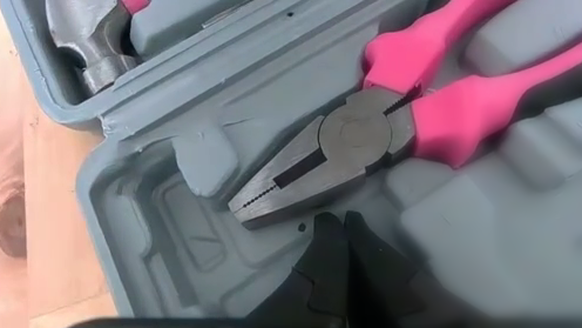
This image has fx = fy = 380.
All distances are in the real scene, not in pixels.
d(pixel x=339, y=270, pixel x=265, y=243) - 41 mm
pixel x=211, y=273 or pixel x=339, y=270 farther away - pixel x=211, y=273
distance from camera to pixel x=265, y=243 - 109 mm
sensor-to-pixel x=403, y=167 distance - 103 mm
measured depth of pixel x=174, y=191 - 117 mm
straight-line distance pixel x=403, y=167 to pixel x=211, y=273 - 62 mm
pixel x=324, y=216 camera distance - 103 mm
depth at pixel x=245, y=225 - 106 mm
